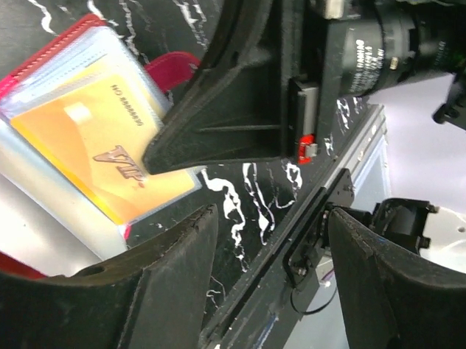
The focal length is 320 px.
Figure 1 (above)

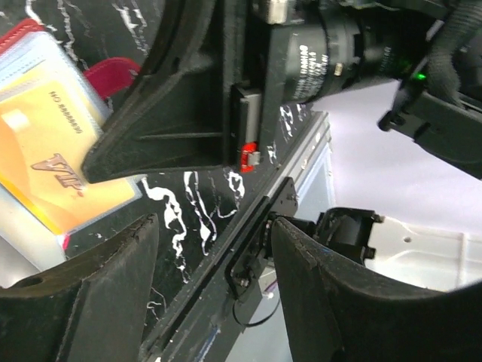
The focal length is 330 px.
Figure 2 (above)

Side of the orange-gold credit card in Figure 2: left.
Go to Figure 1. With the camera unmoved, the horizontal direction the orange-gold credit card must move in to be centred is right.
